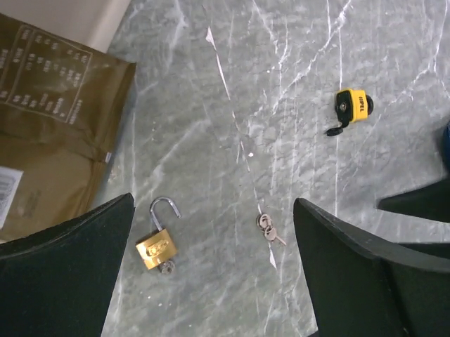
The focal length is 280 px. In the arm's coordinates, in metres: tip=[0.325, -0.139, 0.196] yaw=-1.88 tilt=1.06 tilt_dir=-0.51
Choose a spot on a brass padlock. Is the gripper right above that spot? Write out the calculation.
Brass padlock: pixel (157, 247)
Going straight down, the gripper lands at: (166, 206)
Error right in the image ≈ -0.010 m
Error up in the image ≈ -0.045 m
Image right, in the arm's axes = (cos(yaw), sin(yaw)) = (cos(-1.88), sin(-1.88)) = (-0.304, -0.953)
Image up, in the arm's axes = (-sin(yaw), cos(yaw)) = (0.953, -0.304)
Move = error right · image right + error up · image up = -0.010 · (-0.304, -0.953) + (-0.045) · (0.953, -0.304) = (-0.040, 0.023) m
New position = tip + move = (0.325, -0.139) + (-0.040, 0.023) = (0.285, -0.116) m
Distance to move = √((-0.040)² + 0.023²) = 0.046 m
Lined up (within 0.02 m)? 0.046 ≥ 0.02, so no
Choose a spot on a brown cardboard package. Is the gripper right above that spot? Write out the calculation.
Brown cardboard package: pixel (49, 126)
Going straight down, the gripper lands at: (166, 206)
Error right in the image ≈ -0.114 m
Error up in the image ≈ 0.068 m
Image right, in the arm's axes = (cos(yaw), sin(yaw)) = (cos(-1.88), sin(-1.88)) = (-0.304, -0.953)
Image up, in the arm's axes = (-sin(yaw), cos(yaw)) = (0.953, -0.304)
Move = error right · image right + error up · image up = -0.114 · (-0.304, -0.953) + 0.068 · (0.953, -0.304) = (0.099, 0.088) m
New position = tip + move = (0.325, -0.139) + (0.099, 0.088) = (0.424, -0.051) m
Distance to move = √(0.099² + 0.088²) = 0.132 m
Lined up (within 0.02 m)? 0.132 ≥ 0.02, so no
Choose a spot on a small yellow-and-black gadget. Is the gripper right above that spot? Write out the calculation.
Small yellow-and-black gadget: pixel (353, 107)
Going straight down, the gripper lands at: (166, 206)
Error right in the image ≈ 0.252 m
Error up in the image ≈ 0.145 m
Image right, in the arm's axes = (cos(yaw), sin(yaw)) = (cos(-1.88), sin(-1.88)) = (-0.304, -0.953)
Image up, in the arm's axes = (-sin(yaw), cos(yaw)) = (0.953, -0.304)
Move = error right · image right + error up · image up = 0.252 · (-0.304, -0.953) + 0.145 · (0.953, -0.304) = (0.062, -0.284) m
New position = tip + move = (0.325, -0.139) + (0.062, -0.284) = (0.387, -0.423) m
Distance to move = √(0.062² + (-0.284)²) = 0.291 m
Lined up (within 0.02 m)? 0.291 ≥ 0.02, so no
